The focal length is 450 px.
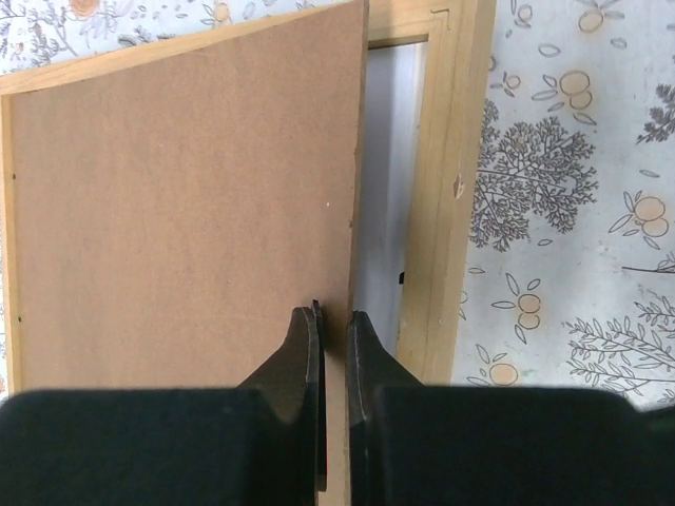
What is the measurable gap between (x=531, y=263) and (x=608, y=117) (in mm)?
67

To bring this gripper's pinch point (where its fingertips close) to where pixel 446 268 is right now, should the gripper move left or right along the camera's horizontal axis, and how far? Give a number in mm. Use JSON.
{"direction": "right", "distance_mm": 36}

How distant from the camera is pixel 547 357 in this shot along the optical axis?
0.662 ft

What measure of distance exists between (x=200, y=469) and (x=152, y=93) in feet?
0.738

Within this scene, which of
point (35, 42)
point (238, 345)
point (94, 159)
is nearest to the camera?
point (238, 345)

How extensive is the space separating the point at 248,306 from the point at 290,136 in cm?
6.7

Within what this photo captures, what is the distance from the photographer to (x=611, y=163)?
0.599 ft

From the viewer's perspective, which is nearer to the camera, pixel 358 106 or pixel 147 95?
pixel 358 106

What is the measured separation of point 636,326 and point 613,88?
98mm

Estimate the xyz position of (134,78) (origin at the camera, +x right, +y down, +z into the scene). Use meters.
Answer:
(-0.102, -0.088, 0.230)

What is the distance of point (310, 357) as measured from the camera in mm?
99

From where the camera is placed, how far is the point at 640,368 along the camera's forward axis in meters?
0.184

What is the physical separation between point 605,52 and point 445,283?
11.9 cm

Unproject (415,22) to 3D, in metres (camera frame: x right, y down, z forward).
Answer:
(0.027, -0.081, 0.159)

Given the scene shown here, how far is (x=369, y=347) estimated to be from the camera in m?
0.104

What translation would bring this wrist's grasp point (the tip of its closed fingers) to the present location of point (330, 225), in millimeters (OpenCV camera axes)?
(-3, -30, 4)

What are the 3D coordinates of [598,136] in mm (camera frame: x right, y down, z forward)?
(108, -48, 184)

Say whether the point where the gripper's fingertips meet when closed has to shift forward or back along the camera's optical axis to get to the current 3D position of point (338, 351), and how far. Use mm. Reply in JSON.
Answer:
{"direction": "back", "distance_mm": 46}

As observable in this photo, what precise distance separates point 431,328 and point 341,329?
47 millimetres

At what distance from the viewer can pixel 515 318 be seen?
207 millimetres

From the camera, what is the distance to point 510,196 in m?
0.203

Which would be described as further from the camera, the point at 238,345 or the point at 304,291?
the point at 238,345

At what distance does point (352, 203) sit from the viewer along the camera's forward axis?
14.7 cm

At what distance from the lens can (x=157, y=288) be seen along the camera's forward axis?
0.725ft

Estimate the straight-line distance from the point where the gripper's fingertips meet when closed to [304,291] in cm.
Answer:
1.8

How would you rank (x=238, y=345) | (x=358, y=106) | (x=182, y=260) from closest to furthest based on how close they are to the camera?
(x=358, y=106) < (x=238, y=345) < (x=182, y=260)

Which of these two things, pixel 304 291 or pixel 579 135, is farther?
pixel 579 135
